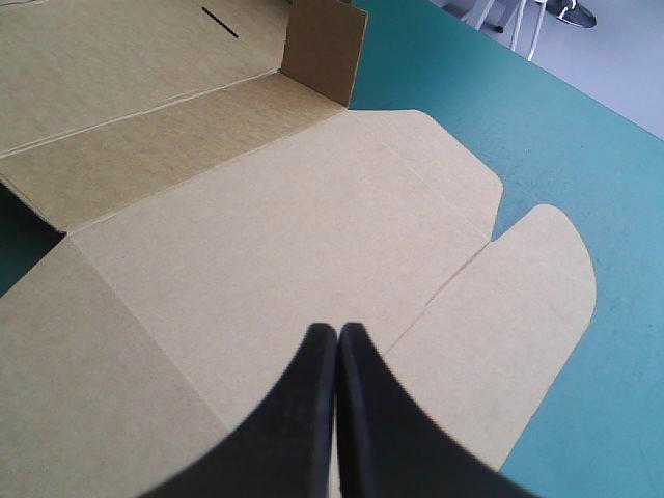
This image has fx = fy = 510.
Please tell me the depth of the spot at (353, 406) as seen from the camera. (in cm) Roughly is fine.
~8cm
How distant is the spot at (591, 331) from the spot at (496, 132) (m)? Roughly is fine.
~0.25m
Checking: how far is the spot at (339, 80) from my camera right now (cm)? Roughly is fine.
~51cm
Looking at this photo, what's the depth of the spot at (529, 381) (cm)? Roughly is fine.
~37cm
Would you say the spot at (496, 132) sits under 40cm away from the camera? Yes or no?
no
